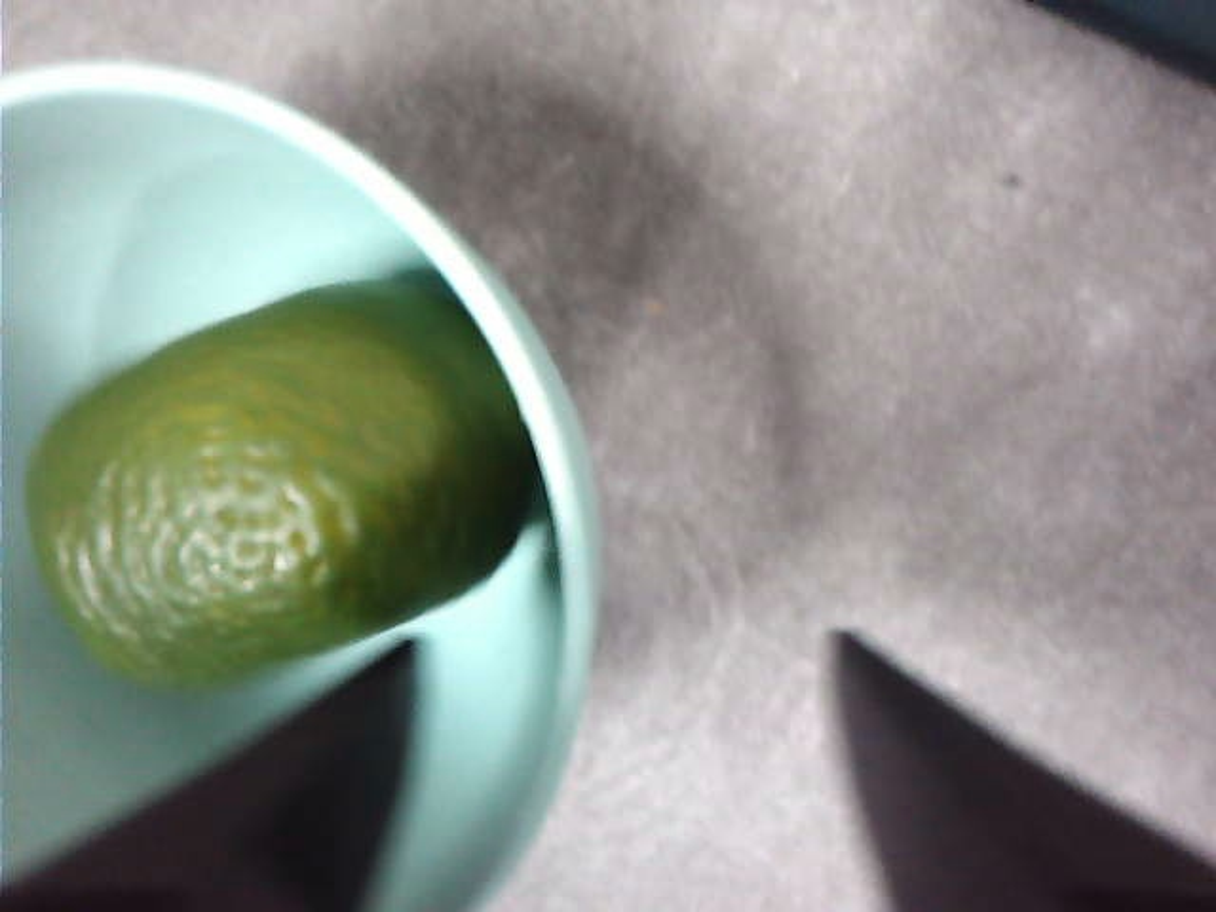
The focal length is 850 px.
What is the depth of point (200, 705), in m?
0.14
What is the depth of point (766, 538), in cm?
14.5
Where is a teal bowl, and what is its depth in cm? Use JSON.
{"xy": [570, 551], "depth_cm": 9.2}
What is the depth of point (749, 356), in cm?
14.2
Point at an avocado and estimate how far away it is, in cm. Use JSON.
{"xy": [266, 513], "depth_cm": 9.9}
